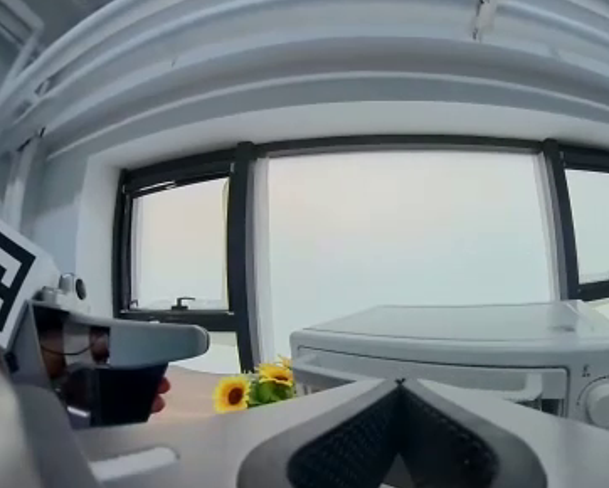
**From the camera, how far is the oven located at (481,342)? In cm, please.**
I'd estimate 19.2 centimeters.

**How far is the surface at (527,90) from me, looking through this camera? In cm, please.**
75.5 centimeters or so.

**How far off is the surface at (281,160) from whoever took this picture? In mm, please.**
I'd say 1399 millimeters.

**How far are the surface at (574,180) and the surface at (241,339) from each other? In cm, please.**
It comes to 203.2 centimeters.

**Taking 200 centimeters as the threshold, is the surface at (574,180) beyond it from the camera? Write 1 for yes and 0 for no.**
0

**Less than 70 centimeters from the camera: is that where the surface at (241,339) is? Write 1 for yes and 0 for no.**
0

